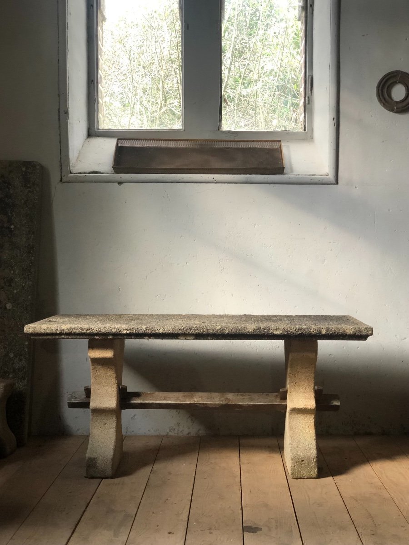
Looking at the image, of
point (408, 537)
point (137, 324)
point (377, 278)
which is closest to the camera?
point (408, 537)

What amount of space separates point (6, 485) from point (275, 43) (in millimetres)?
2757

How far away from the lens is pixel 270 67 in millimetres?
2889

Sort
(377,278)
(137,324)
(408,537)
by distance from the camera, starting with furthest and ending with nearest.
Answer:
1. (377,278)
2. (137,324)
3. (408,537)

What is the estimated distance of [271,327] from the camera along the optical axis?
1976mm

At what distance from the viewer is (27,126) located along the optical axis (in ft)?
8.66

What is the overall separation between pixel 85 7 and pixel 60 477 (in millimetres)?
2620

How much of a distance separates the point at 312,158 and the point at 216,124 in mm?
607

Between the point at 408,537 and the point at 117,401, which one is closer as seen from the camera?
the point at 408,537

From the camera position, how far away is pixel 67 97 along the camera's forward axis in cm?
262

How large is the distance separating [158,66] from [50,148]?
2.75 feet

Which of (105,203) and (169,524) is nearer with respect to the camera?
(169,524)

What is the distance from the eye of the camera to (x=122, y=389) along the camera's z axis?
7.30ft

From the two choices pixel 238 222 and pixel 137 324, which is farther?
pixel 238 222

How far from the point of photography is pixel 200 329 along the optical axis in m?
1.97

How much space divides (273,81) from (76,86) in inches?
46.4

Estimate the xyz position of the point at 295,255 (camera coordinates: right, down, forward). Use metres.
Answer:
(0.51, -0.10, 2.63)

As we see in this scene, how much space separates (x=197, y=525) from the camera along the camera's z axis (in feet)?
5.45

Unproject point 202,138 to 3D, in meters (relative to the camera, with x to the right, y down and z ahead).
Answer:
(-0.01, -0.80, 2.84)

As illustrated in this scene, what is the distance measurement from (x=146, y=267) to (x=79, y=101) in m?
1.06

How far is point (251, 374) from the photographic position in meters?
2.64

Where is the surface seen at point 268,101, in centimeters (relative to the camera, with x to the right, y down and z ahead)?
(39, -105, 290)

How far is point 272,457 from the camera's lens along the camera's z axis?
90.9 inches
